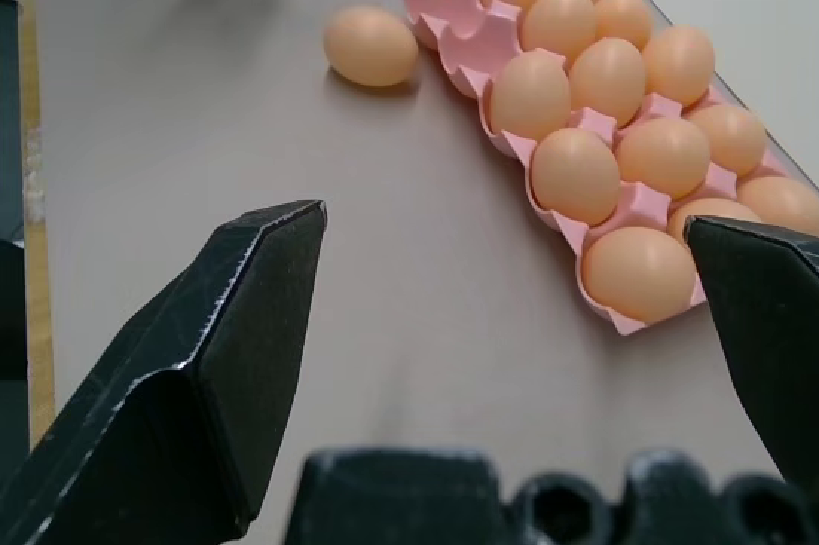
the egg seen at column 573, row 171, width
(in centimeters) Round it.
Looks like 4 cm.
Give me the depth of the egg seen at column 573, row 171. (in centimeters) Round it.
Maybe 25 cm.
